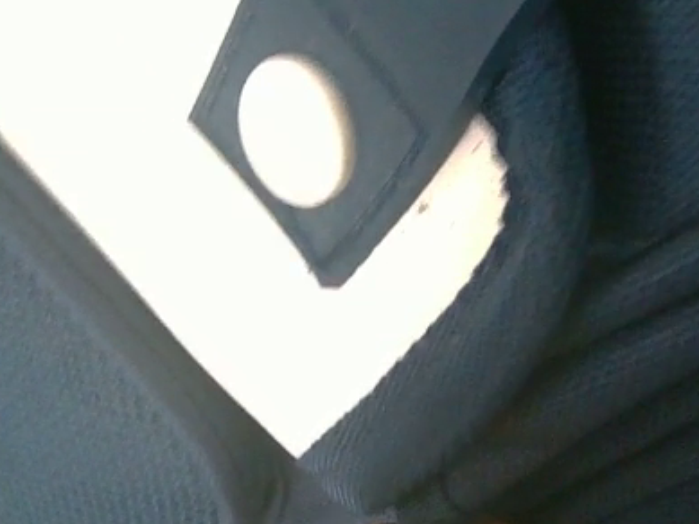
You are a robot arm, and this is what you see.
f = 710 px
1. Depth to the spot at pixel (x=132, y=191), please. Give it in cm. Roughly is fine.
9 centimetres
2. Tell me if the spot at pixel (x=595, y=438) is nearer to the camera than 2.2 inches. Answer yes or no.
no
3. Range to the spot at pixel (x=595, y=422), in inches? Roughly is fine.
3 inches
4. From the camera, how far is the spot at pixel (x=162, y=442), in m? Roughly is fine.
0.10 metres
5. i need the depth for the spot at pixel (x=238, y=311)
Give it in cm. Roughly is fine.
9 centimetres
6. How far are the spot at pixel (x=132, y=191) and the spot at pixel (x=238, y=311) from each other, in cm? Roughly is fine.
2 centimetres
